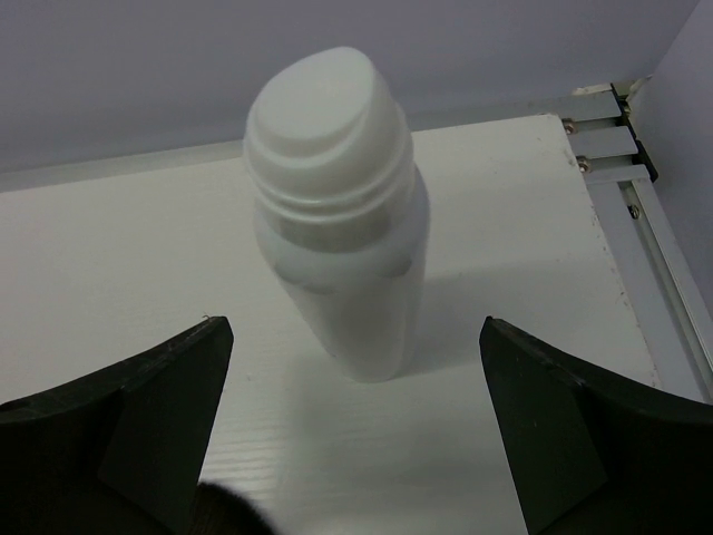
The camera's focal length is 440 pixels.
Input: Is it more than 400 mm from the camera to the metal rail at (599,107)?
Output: nope
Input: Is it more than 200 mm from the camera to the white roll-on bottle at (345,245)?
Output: nope
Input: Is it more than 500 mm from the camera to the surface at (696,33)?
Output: nope
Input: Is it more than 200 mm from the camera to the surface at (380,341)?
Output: nope
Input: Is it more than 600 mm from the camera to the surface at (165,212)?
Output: nope
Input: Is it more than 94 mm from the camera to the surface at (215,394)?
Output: yep
